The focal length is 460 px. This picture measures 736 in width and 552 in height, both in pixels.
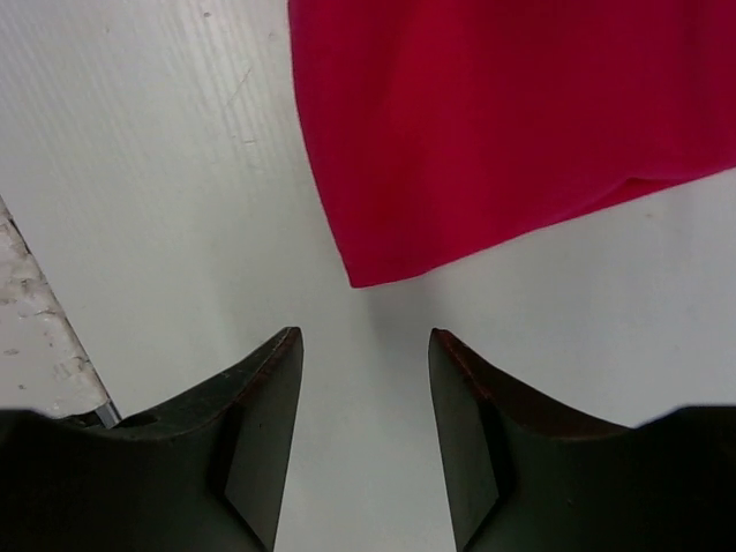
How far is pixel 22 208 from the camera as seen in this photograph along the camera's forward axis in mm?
207

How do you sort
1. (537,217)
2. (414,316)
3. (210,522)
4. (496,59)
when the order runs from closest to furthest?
(210,522), (496,59), (537,217), (414,316)

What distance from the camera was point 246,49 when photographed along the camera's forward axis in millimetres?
184

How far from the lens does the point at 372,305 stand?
0.736ft

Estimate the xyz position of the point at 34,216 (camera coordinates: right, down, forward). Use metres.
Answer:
(-0.156, -0.028, 0.209)

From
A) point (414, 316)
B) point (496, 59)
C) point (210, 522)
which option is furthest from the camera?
point (414, 316)

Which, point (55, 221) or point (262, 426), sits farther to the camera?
point (55, 221)

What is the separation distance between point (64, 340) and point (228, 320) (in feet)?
0.29

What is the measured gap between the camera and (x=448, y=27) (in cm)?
17.8

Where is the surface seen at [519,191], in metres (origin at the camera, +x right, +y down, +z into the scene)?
(0.067, -0.037, 0.201)

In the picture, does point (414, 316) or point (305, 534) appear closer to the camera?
point (414, 316)

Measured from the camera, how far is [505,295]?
22.2 centimetres

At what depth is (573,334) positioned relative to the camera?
22.9cm

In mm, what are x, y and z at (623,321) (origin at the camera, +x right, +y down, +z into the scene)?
(128, 23, 227)

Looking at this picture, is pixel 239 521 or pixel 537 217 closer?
pixel 239 521

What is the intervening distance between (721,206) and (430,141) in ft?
0.45

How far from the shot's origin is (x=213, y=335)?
0.23m

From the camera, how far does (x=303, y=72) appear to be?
0.602 feet

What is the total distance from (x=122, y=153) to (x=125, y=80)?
0.03 m

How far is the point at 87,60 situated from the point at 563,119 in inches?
7.86

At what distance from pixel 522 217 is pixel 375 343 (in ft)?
0.31

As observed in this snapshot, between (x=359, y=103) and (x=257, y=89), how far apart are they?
0.04m

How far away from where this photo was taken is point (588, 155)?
0.634 ft
